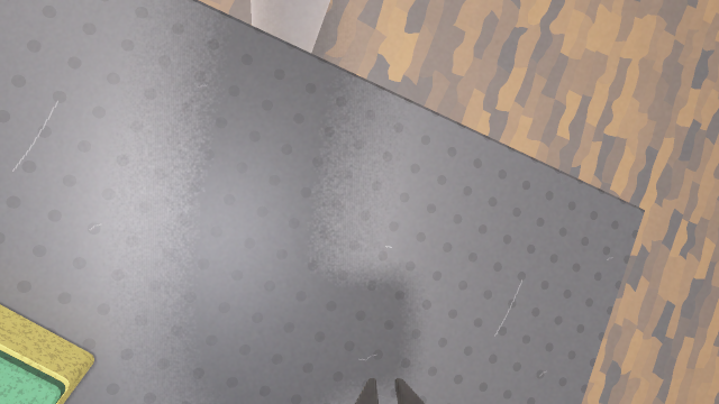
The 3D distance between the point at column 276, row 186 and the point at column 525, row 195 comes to 5.4 inches.
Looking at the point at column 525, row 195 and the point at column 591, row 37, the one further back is the point at column 591, row 37.
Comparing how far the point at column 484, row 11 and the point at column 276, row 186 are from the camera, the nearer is the point at column 276, row 186.
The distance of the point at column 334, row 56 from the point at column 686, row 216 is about 44.3 inches.
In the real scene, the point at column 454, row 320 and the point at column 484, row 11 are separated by 40.7 inches, point to point.
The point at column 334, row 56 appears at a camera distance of 38.1 inches.
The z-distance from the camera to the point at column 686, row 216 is 48.1 inches.
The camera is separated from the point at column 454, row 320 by 8.8 inches.
